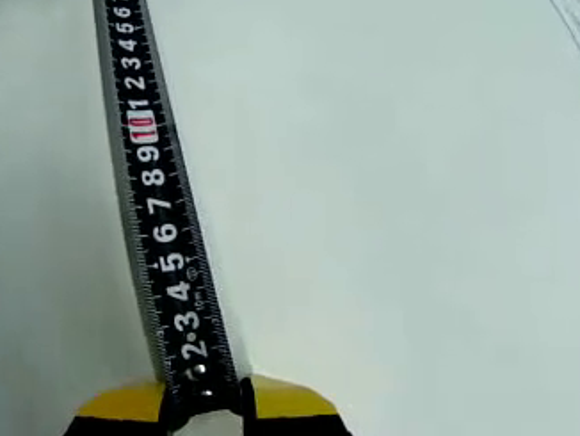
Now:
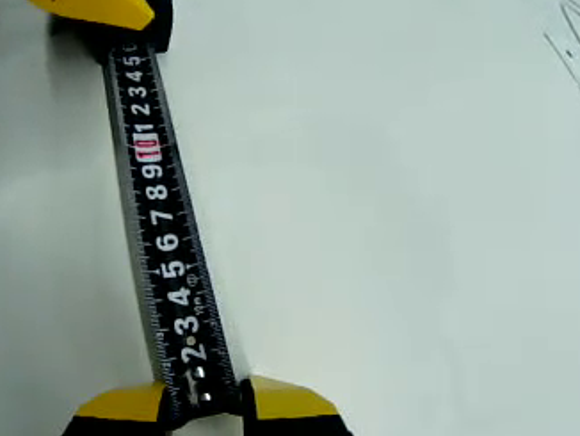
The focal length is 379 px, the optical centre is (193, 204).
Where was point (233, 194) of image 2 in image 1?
[188, 21]
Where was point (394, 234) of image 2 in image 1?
[340, 62]
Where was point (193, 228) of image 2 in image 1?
[147, 36]
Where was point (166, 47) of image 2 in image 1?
out of view
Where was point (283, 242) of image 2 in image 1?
[231, 57]
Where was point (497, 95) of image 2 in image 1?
out of view
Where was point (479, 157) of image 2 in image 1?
[431, 22]
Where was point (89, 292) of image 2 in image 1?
[55, 98]
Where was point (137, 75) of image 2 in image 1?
out of view
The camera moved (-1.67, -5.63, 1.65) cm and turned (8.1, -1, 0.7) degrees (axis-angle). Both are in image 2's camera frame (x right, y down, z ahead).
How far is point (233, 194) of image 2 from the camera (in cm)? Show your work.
In image 1: (188, 21)
Lens distortion: too large to triangulate
Estimated depth ~ 15.3 cm
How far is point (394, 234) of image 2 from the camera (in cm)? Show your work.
In image 1: (340, 62)
Lens distortion: too large to triangulate
Estimated depth ~ 14.7 cm
